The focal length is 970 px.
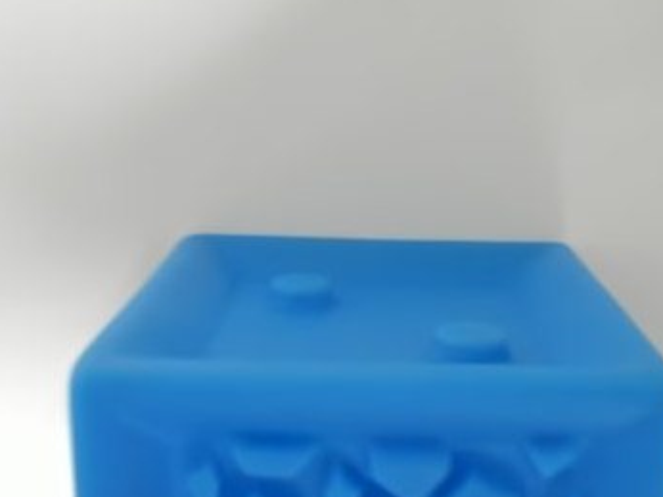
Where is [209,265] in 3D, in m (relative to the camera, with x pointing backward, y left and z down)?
(-0.119, 0.015, 0.002)

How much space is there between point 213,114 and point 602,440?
0.068m

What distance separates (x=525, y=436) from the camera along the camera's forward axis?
0.280 feet

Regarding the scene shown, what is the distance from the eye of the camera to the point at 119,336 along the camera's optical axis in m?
0.093

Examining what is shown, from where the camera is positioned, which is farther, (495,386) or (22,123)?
(22,123)

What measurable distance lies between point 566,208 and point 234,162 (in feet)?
0.146

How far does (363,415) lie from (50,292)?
0.213 feet

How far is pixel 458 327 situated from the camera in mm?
98

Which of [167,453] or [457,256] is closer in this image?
[167,453]

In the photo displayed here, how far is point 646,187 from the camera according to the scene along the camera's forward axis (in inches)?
5.04

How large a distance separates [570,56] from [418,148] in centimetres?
2.2

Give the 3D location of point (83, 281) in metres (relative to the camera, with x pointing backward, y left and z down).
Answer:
(-0.135, 0.034, 0.005)

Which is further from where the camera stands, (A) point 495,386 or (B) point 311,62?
(B) point 311,62

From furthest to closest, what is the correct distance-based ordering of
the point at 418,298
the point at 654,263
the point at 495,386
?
the point at 654,263 → the point at 418,298 → the point at 495,386

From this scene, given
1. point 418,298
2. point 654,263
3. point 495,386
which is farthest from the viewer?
point 654,263

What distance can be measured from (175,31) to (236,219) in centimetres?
2.5

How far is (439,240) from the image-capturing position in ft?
0.431

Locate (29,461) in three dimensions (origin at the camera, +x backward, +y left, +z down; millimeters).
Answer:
(-142, 43, 31)

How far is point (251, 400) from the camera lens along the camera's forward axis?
0.087 m

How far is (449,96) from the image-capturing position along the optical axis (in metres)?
0.127

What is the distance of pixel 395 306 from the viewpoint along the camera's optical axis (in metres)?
0.106

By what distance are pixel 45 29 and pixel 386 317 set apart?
2.35 inches

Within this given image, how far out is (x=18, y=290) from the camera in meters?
0.136
